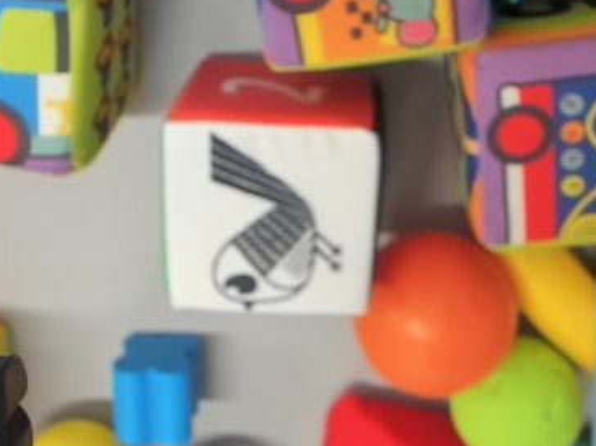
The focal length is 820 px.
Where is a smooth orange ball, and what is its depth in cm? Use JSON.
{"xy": [438, 324], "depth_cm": 33.7}
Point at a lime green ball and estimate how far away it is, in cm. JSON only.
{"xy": [518, 420], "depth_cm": 36.5}
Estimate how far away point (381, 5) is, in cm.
27.4
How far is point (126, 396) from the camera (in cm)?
38.5
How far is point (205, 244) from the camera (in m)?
0.308
